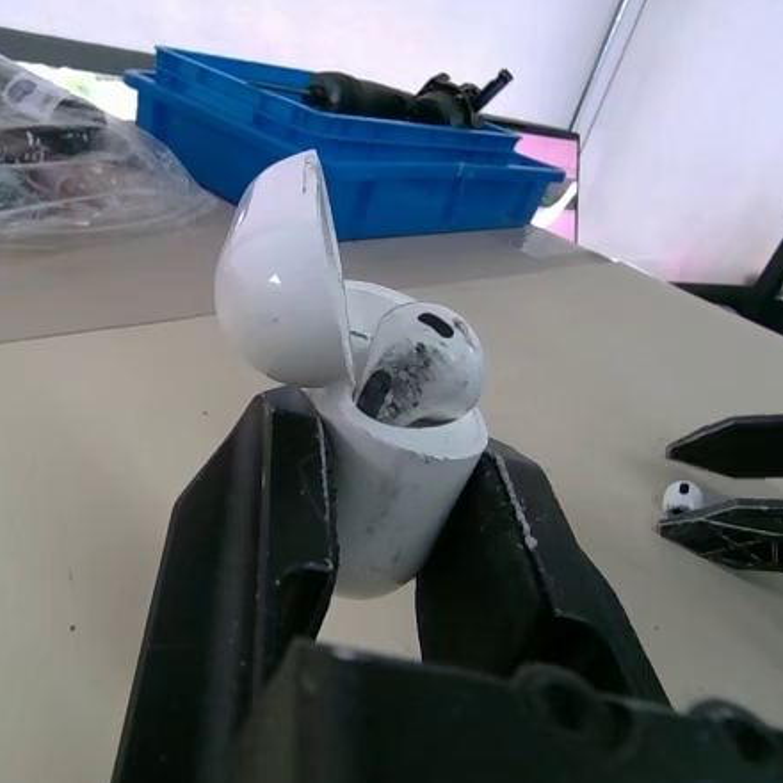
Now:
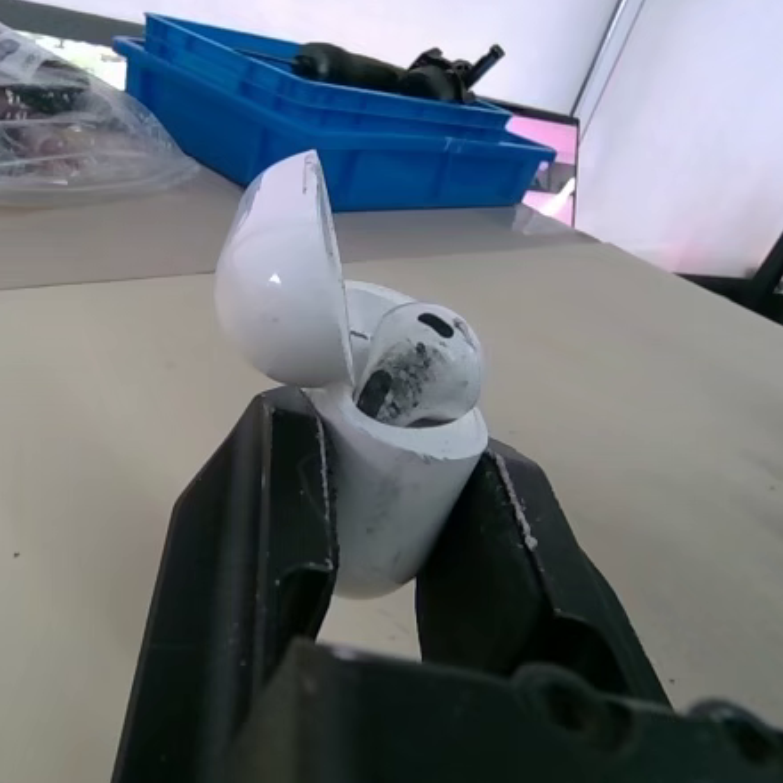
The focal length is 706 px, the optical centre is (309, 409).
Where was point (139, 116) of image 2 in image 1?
[156, 152]
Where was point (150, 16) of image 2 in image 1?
[160, 49]
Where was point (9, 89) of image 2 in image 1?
[30, 131]
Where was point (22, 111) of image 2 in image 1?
[40, 152]
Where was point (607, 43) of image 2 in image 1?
[604, 58]
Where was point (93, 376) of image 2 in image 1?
[131, 429]
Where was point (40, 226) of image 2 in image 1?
[63, 269]
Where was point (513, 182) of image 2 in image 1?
[522, 203]
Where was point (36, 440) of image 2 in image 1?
[81, 502]
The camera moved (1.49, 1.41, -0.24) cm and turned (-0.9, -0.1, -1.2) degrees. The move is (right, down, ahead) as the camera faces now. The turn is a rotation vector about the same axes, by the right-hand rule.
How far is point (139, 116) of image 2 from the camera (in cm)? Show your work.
In image 1: (156, 152)
Lens distortion: small
Without the rotation = (156, 152) rotated by (0.9, 0.1, 1.2) degrees = (162, 136)
Disparity in x = 162 - 139 = 23 px
Pixels from centre = 162 - 309 = -147 px
Depth = (focal length × move right - pixels from centre × move ahead) / disparity = (706 × 1.49 - (-147) × (-0.24)) / 23 = (1051.94 - 35.28) / 23 = 1016.66 / 23 = 44.2 cm
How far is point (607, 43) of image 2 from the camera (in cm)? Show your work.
In image 1: (604, 58)
Lens distortion: small
Without the rotation = (604, 58) rotated by (0.9, 0.1, 1.2) degrees = (615, 50)
Disparity in x = 615 - 607 = 8 px, too small to triangulate
Estimated depth ≈ 132.1 cm
